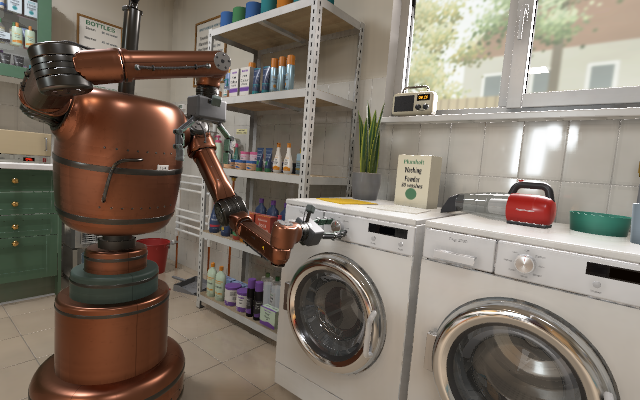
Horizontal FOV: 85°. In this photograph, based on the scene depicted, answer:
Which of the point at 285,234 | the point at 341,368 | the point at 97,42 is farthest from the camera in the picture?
the point at 97,42

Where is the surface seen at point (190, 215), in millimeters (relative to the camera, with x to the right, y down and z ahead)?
(-1163, 139, 3163)

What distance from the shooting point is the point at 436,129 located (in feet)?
5.61

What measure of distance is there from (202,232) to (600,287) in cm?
204.5

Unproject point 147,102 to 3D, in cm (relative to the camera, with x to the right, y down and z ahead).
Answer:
(-56.6, -32.0, 115.6)

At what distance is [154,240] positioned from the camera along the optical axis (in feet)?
10.23

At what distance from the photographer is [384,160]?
189.6 centimetres

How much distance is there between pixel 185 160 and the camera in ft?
10.49

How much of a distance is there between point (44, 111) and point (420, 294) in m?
1.23

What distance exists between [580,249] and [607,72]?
2.57 metres

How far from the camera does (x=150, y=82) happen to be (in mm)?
3195

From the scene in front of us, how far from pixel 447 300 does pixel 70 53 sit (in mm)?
1171

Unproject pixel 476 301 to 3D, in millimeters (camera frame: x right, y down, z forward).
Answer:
(467, 303, 1051)

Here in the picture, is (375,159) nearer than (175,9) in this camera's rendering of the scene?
Yes

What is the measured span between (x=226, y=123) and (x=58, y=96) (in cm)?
202.8

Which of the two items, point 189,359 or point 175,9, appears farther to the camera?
point 175,9

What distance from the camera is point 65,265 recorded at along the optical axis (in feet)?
8.94

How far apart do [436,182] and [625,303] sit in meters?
0.81

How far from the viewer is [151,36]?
10.352ft

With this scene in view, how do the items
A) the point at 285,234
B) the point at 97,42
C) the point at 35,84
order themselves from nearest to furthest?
the point at 35,84, the point at 285,234, the point at 97,42

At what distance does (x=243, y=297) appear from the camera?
82.28 inches

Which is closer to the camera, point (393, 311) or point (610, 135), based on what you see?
point (393, 311)

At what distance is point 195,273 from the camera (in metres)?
3.06
